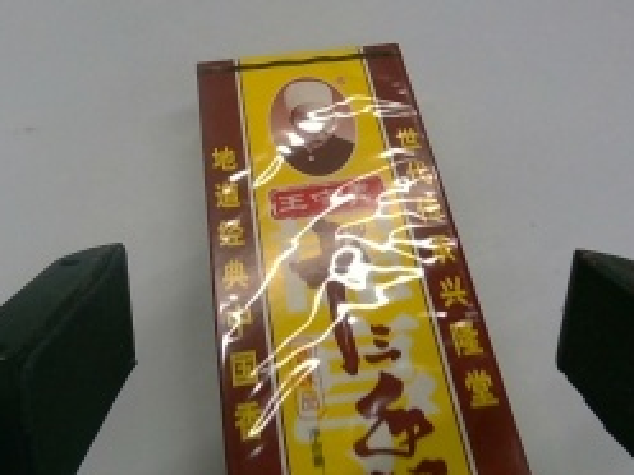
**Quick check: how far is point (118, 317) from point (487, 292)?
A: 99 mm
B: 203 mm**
A

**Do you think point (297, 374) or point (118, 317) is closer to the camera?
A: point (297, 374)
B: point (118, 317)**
B

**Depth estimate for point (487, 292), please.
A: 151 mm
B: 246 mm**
A

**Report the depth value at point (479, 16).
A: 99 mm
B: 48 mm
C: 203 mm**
C

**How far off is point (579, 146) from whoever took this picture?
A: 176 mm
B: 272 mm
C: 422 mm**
A

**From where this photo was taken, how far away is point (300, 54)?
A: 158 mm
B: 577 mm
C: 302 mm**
A

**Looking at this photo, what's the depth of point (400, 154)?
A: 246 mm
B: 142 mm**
B

